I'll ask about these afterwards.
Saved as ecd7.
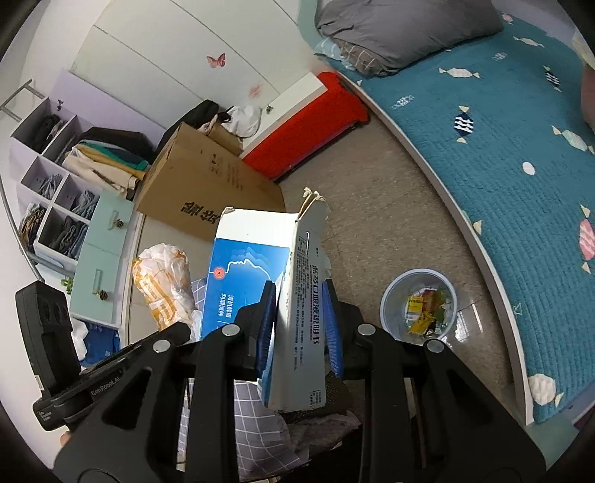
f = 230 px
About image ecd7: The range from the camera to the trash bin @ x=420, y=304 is 76 centimeters.
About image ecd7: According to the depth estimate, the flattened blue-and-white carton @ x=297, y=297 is 11 centimeters from the camera.
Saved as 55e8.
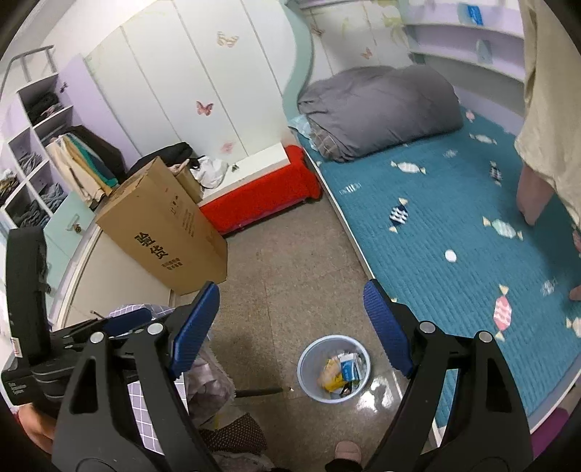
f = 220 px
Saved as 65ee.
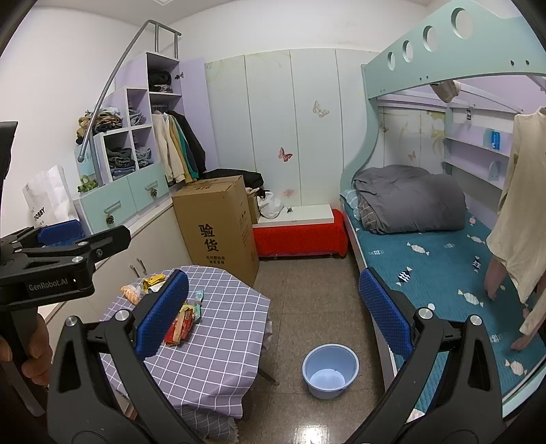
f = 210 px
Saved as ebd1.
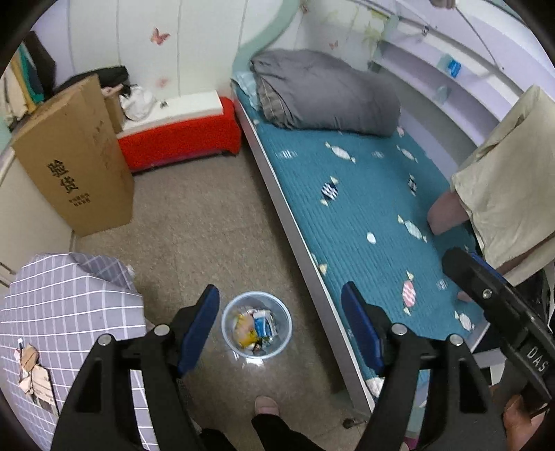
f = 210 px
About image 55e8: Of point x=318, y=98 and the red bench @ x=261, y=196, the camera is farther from the red bench @ x=261, y=196.
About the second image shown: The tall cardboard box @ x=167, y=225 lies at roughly 104 centimeters from the camera.
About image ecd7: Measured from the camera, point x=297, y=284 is 11 centimeters away.
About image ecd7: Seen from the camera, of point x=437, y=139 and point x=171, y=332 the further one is point x=437, y=139.
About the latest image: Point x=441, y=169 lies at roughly 114 centimeters from the camera.
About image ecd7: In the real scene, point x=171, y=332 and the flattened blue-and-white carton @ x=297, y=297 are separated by 6 centimeters, point to point.
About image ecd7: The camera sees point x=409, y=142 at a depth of 64 centimeters.
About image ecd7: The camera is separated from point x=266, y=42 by 105 centimeters.
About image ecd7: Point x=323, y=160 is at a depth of 144 centimeters.
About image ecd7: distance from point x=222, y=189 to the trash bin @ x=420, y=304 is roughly 103 centimeters
